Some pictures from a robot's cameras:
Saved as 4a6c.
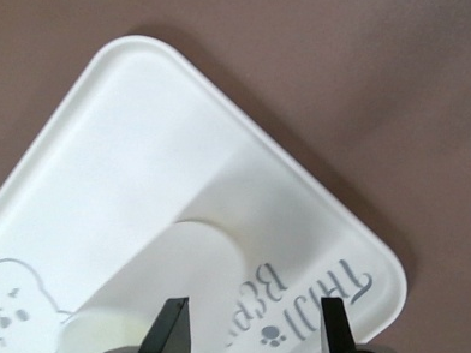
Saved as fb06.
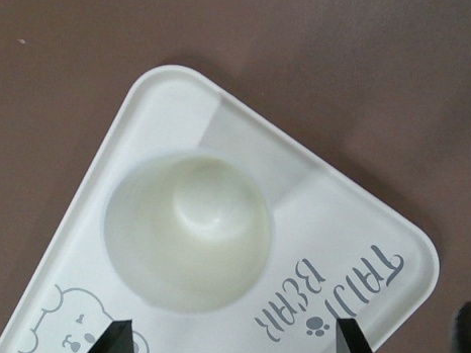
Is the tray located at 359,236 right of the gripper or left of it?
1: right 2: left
1
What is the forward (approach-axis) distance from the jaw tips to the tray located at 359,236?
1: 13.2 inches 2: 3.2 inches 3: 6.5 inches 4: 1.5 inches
2
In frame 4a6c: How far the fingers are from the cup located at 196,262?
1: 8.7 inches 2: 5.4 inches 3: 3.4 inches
3
